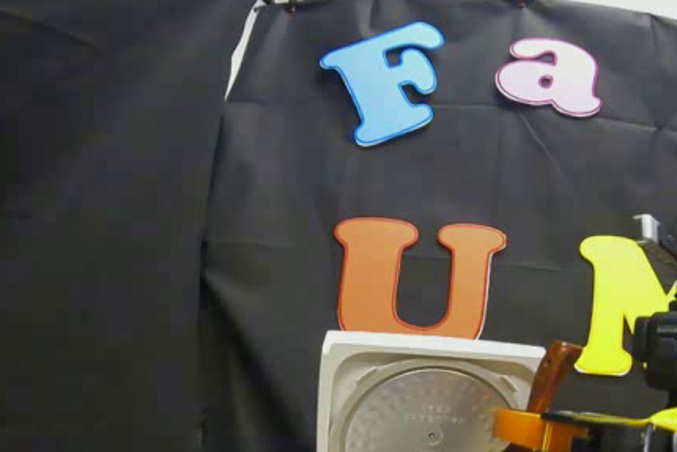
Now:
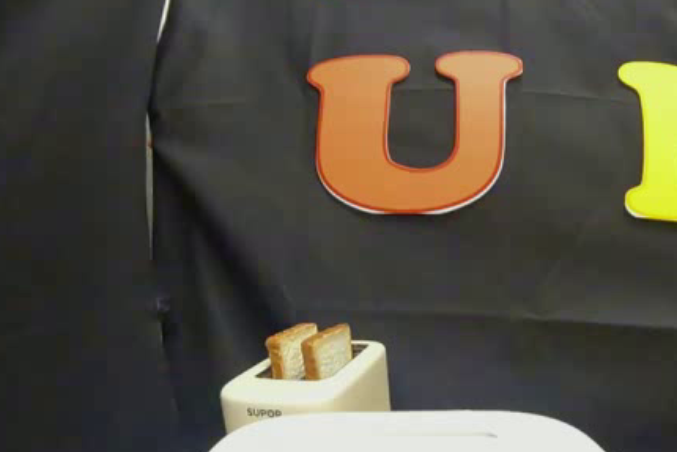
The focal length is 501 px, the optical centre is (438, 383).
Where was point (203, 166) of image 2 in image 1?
[245, 300]
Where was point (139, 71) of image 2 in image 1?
[195, 198]
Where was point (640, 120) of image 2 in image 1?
[592, 290]
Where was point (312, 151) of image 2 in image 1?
[335, 303]
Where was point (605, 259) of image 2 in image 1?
[557, 401]
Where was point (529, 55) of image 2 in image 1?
[512, 230]
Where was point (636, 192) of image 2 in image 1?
[583, 353]
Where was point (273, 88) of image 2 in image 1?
[305, 237]
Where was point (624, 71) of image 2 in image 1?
[584, 245]
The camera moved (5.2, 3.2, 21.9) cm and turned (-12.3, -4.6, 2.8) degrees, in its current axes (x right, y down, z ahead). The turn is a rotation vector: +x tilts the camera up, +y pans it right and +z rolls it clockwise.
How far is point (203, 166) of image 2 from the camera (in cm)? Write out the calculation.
In image 1: (245, 300)
Lens distortion: too large to triangulate
Depth by eye ≈ 63.4 cm
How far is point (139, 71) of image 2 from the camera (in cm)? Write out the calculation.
In image 1: (195, 198)
Lens distortion: too large to triangulate
Depth by eye ≈ 53.7 cm
